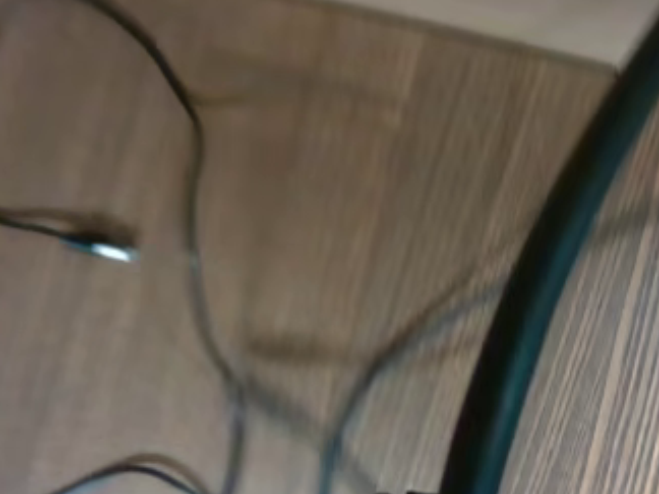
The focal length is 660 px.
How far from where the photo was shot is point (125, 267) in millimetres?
324

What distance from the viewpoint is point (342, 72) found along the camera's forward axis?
0.312 metres

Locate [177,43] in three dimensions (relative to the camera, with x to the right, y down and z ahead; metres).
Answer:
(-0.070, -0.095, 0.326)

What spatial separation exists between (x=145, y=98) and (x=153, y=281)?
86mm

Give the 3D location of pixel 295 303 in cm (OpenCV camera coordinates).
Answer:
(-1.4, 2.7, 30.9)

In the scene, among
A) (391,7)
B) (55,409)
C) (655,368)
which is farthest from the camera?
(55,409)

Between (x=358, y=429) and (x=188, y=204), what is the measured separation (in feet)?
0.433

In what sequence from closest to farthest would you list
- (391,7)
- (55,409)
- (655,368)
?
(655,368), (391,7), (55,409)

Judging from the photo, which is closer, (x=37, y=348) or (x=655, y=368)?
(x=655, y=368)

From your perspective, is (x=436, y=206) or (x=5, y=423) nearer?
(x=436, y=206)

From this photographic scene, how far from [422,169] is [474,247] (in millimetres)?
43

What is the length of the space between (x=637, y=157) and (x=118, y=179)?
0.241m

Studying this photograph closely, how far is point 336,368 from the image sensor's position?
0.304 metres

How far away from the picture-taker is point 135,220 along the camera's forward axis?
1.065 ft

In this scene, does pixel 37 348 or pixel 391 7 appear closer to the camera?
pixel 391 7

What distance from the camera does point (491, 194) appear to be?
296mm

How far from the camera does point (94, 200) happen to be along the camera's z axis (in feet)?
1.078

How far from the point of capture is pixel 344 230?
1.007 feet

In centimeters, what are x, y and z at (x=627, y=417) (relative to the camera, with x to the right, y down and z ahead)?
(13.4, 7.7, 28.0)

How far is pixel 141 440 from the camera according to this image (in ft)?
1.042

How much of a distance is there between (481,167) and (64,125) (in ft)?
0.651

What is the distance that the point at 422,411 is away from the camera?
11.65 inches

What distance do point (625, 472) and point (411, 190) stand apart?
161 mm
